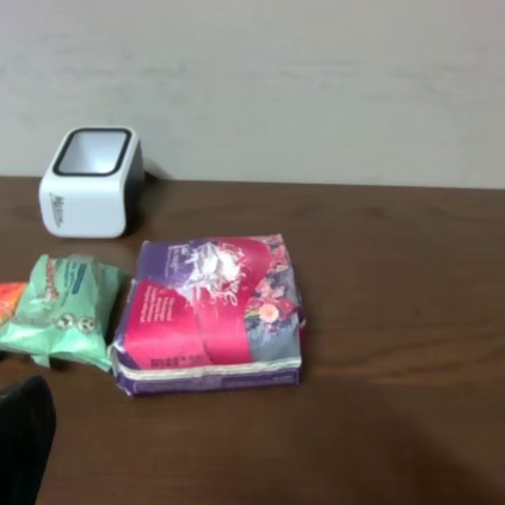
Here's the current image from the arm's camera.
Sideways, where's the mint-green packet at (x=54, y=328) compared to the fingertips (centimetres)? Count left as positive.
+15
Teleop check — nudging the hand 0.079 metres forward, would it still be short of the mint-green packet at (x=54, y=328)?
yes
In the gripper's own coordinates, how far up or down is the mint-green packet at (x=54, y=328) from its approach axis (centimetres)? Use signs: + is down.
+11
